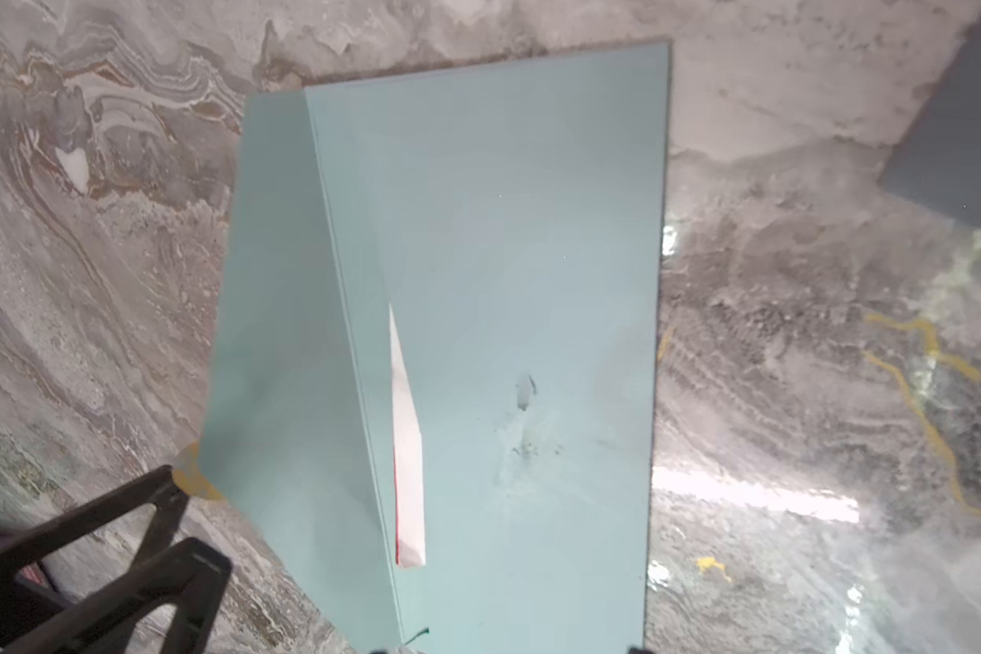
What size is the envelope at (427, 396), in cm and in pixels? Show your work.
Actual size ~ 22.6 cm
Endpoints: (416, 649), (443, 70)
Size in the image = sqrt((443 - 416)**2 + (649 - 70)**2) = 580 px
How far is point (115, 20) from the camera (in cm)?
19.4
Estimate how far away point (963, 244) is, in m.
0.116
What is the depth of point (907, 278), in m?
0.122
